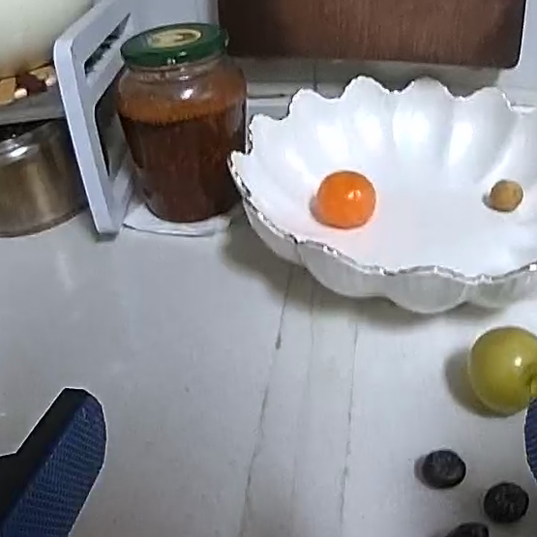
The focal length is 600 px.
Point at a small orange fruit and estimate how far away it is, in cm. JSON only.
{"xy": [346, 198], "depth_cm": 43.6}
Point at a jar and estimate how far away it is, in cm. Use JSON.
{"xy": [182, 118], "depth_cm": 41.4}
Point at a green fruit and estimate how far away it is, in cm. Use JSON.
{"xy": [508, 371], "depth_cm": 29.6}
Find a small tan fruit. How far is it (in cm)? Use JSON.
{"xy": [506, 195], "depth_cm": 45.4}
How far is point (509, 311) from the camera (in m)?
0.385
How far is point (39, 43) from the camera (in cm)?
41.3
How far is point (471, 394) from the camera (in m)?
0.330
